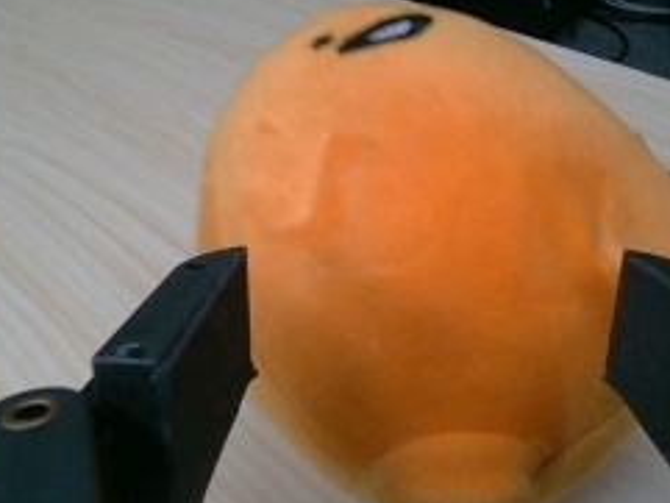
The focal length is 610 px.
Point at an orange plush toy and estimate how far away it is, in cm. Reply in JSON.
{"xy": [435, 190], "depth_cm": 11.7}
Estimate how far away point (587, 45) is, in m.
1.61
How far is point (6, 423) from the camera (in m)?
0.06
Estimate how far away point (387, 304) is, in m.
0.11
